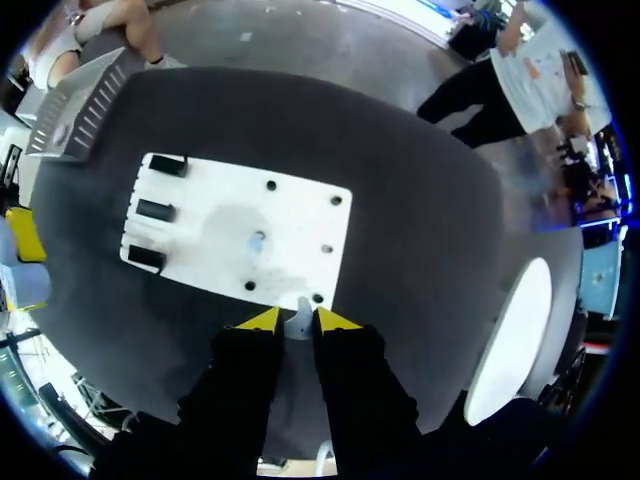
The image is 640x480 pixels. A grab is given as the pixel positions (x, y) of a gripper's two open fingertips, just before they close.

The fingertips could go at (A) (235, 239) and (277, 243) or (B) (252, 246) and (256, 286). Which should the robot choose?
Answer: A

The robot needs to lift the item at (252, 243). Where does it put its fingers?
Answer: [[240, 240], [271, 244]]

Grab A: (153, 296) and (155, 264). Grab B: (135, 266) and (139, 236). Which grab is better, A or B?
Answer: B

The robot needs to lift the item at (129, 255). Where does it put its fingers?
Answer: [[149, 272], [155, 240]]

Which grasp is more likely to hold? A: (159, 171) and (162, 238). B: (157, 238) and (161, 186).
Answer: B

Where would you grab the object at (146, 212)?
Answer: [[155, 228], [162, 195]]

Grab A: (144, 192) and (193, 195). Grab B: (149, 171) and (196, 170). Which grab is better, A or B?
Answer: B

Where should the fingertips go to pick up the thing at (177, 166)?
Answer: [[167, 184], [176, 153]]

